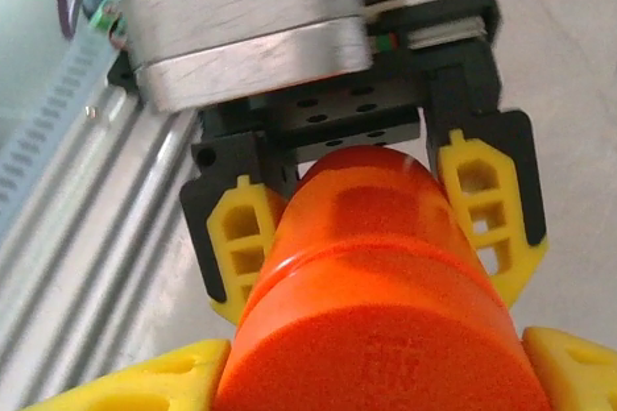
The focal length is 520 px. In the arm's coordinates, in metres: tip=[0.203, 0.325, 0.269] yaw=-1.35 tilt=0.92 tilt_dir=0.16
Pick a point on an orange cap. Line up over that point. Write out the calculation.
Orange cap: pixel (380, 386)
Where the gripper would land: (340, 366)
Gap right in the picture ≈ 0.002 m
Gap up in the picture ≈ -0.006 m
Picture right, in the arm's axes = (cos(yaw), sin(yaw)) = (cos(-1.35), sin(-1.35)) = (0.219, -0.976)
Picture up, in the arm's axes = (-sin(yaw), cos(yaw)) = (0.976, 0.219)
Move = gap right × picture right + gap up × picture up = 0.002 × (0.219, -0.976) + (-0.006) × (0.976, 0.219) = (-0.005, -0.003) m
Target = tip + move = (0.203, 0.325) + (-0.005, -0.003) = (0.198, 0.322) m
Distance to move = √((-0.005)² + (-0.003)²) = 0.006 m
Lined up to begin with (within 0.02 m)? 0.006 < 0.02, so yes
